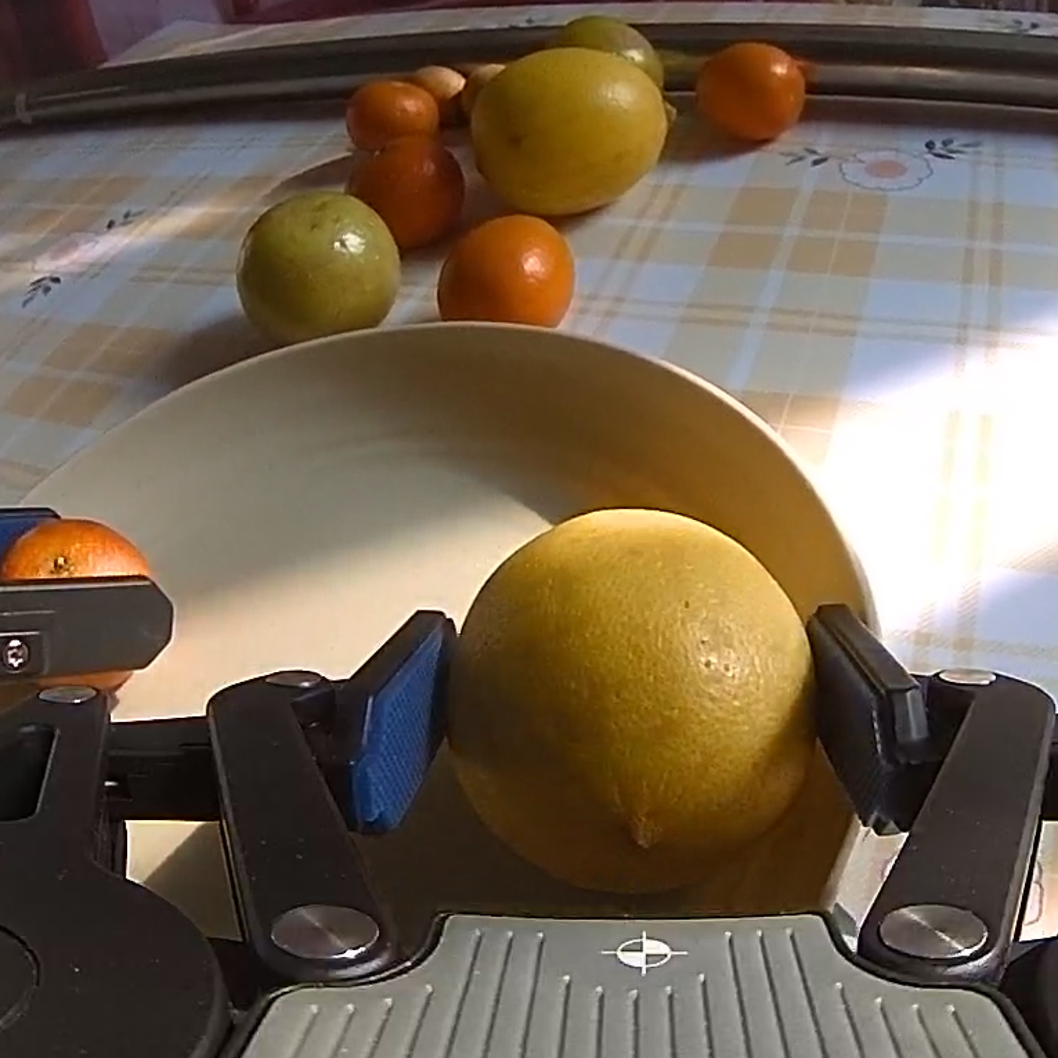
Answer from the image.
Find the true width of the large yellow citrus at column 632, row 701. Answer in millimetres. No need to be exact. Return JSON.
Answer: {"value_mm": 43}
